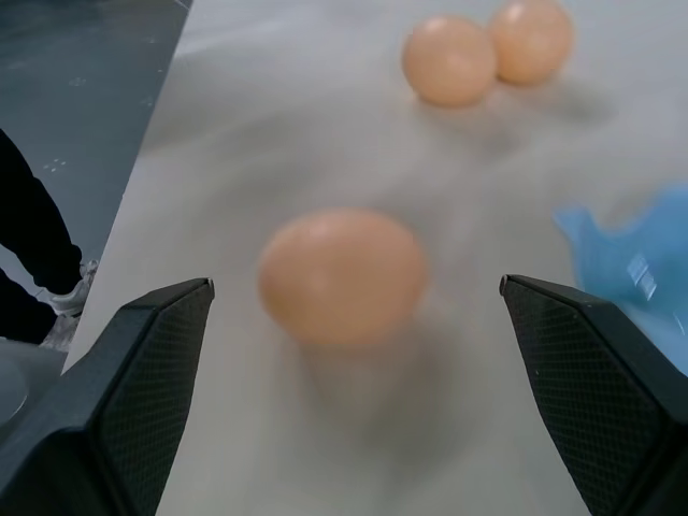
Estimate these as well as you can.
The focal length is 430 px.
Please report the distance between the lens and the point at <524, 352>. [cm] Roughly 9.4 centimetres from the viewpoint.
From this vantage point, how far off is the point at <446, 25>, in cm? 21.4 centimetres, roughly.
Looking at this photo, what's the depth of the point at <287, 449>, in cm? 11.6 centimetres or so.
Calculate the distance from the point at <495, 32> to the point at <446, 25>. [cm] Somewhere around 2.8 centimetres.
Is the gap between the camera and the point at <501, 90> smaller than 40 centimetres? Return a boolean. true
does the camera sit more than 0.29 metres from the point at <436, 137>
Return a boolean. false
